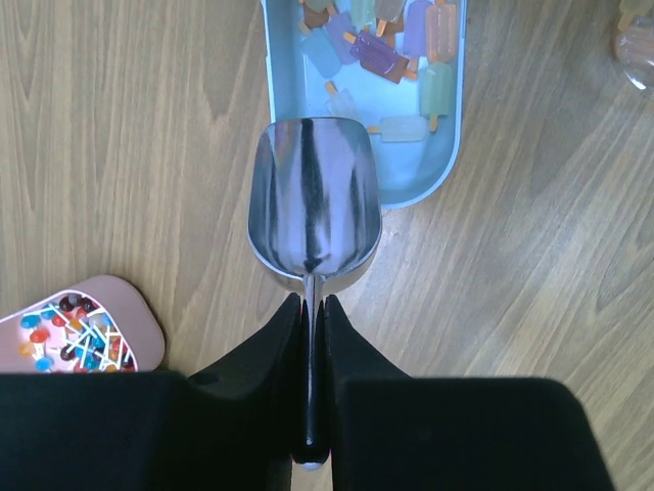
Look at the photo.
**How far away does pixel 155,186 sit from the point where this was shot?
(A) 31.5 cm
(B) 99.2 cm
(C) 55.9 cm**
A

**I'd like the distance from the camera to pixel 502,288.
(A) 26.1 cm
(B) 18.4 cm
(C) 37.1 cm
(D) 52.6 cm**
A

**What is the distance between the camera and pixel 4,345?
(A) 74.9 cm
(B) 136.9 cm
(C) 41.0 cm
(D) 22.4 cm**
C

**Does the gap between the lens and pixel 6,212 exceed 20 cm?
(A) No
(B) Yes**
B

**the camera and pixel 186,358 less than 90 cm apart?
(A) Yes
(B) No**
A

